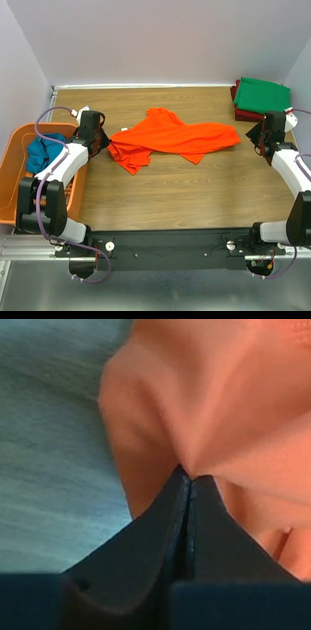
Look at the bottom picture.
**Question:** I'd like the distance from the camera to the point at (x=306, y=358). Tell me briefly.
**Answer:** About 0.224 meters from the camera.

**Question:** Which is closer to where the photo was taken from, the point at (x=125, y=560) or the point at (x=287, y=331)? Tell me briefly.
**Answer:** The point at (x=125, y=560), it seems.

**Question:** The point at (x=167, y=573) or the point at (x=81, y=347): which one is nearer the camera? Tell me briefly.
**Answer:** The point at (x=167, y=573) is in front.

